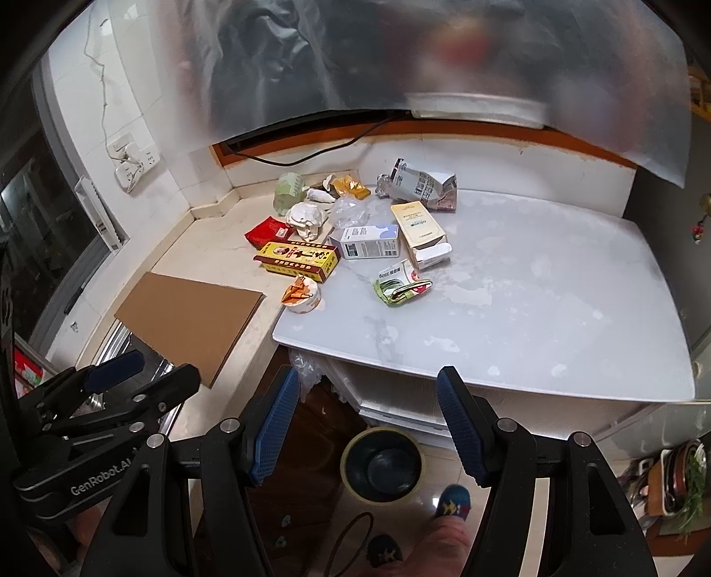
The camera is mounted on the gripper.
**Question:** Okay, the spot at pixel [134, 272] versus the spot at pixel [541, 149]: which one's closer to the camera?
**Answer:** The spot at pixel [541, 149].

**Question:** What's the camera's distance to the spot at pixel [446, 287]?
**Answer:** Around 0.372 meters.

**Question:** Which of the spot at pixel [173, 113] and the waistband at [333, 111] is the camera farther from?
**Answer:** Not in view.

**Question:** Can you see the white marble tabletop?
**Answer:** Yes.

